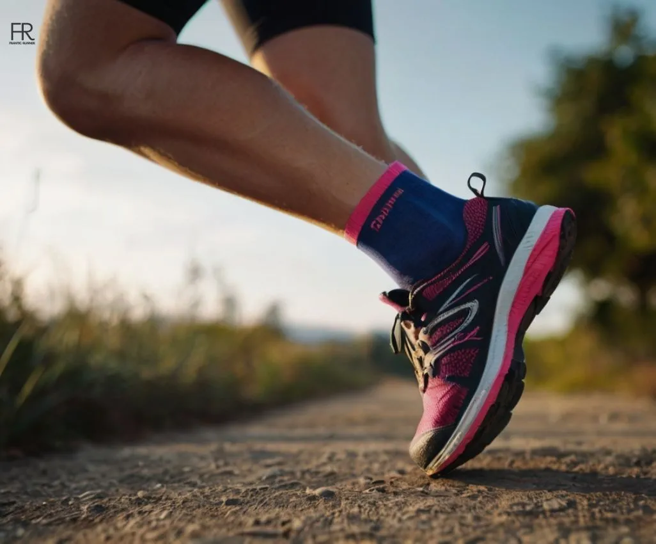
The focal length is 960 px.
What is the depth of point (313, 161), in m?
0.86
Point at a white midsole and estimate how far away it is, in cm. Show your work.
Pixel: (497, 331)
Endpoints: (434, 468), (545, 205)
Apparent size = sqrt((545 - 434)^2 + (468 - 205)^2) = 285 px
Actual size: about 26.0 cm
Depth = focal length * actual size / apparent size = 960 * 26.0 / 285 = 87.6 cm
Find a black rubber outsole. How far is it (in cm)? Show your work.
Pixel: (518, 366)
Endpoints: (445, 474), (573, 214)
Apparent size = sqrt((573 - 445)^2 + (474 - 214)^2) = 290 px
Actual size: about 26.0 cm
Depth = focal length * actual size / apparent size = 960 * 26.0 / 290 = 86.1 cm
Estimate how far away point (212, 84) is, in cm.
86.5
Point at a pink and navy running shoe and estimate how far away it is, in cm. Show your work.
Pixel: (478, 322)
Endpoints: (426, 470), (523, 201)
Apparent size = sqrt((523 - 426)^2 + (470 - 201)^2) = 286 px
Actual size: about 26.2 cm
Depth = focal length * actual size / apparent size = 960 * 26.2 / 286 = 87.9 cm
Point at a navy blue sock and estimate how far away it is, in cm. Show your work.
Pixel: (408, 226)
Endpoints: (363, 198), (456, 258)
Apparent size = sqrt((456 - 363)^2 + (258 - 198)^2) = 111 px
Actual size: about 10.2 cm
Depth = focal length * actual size / apparent size = 960 * 10.2 / 111 = 88.2 cm
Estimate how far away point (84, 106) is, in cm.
88.2
